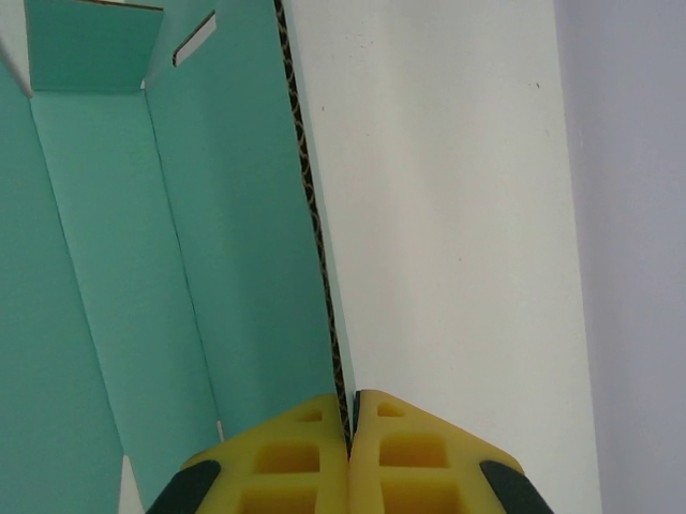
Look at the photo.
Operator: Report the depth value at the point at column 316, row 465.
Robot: around 71 mm
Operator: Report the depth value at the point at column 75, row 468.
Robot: around 153 mm
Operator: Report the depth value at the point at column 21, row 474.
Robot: around 145 mm
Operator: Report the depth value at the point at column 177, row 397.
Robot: around 172 mm
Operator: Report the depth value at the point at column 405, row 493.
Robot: around 59 mm
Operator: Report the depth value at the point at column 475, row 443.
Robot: around 69 mm
